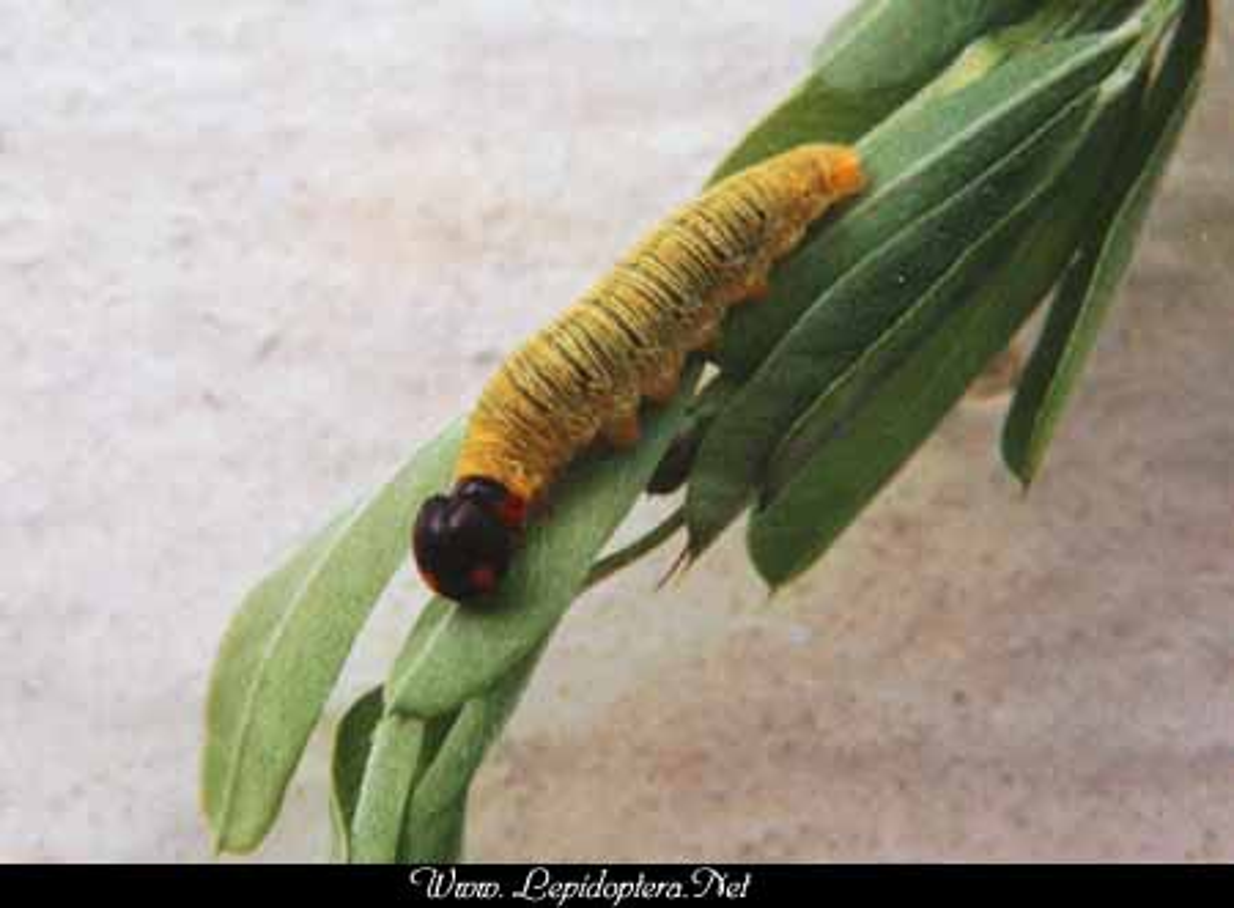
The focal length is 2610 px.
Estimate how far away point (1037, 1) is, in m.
0.173
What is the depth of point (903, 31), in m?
0.172
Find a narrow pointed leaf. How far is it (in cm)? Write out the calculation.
Pixel: (889, 261)
Opposite edges: (686, 519), (1103, 37)
Size in pixels = √((1103 − 686)² + (519 − 37)²) = 637 px
True size ≈ 4.0 cm
Distance = focal length × true size ÷ size in pixels = 2610 × 4.0 ÷ 637 = 16.4 cm
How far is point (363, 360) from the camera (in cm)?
21.5
